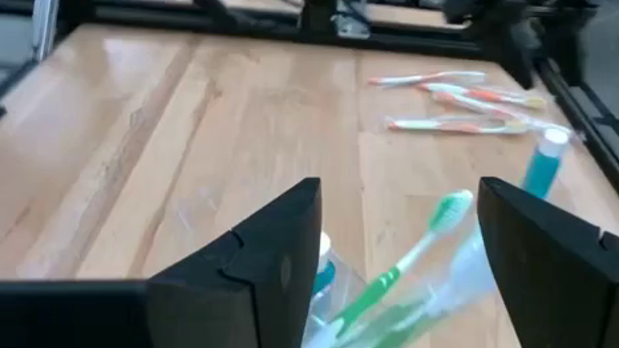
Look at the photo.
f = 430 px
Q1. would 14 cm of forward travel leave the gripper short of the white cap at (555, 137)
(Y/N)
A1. Y.

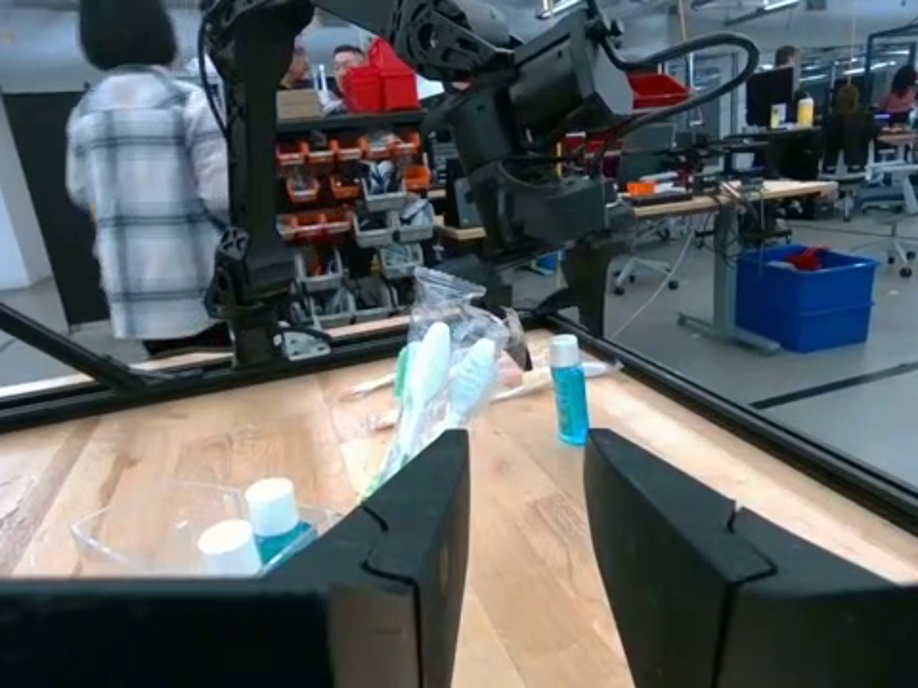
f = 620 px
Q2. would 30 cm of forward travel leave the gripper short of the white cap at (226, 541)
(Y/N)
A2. N.

